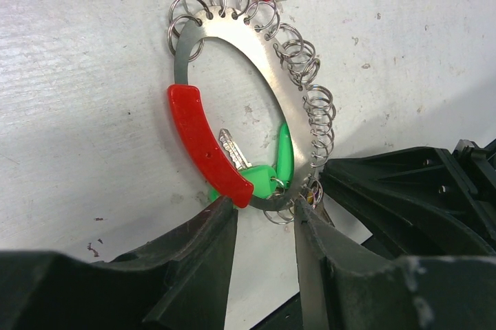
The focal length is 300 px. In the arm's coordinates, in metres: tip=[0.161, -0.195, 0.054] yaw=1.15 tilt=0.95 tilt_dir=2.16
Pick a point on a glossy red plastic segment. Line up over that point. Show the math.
Glossy red plastic segment: at (217, 168)
Where the gripper would land: (231, 191)
Gap right in the picture ≈ -0.008 m
Gap up in the picture ≈ 0.014 m
Picture right, in the arm's axes = (cos(yaw), sin(yaw)) = (cos(1.15), sin(1.15)) = (0.408, 0.913)
Picture up, in the arm's axes = (-sin(yaw), cos(yaw)) = (-0.913, 0.408)
Move = gap right · picture right + gap up · picture up = -0.008 · (0.408, 0.913) + 0.014 · (-0.913, 0.408) = (-0.016, -0.002) m
Goal = tip + move = (0.161, -0.195) + (-0.016, -0.002) = (0.145, -0.197) m
Length of the move = √((-0.016)² + (-0.002)²) = 0.016 m
Lined up already (within 0.02 m)? 0.016 < 0.02, so yes
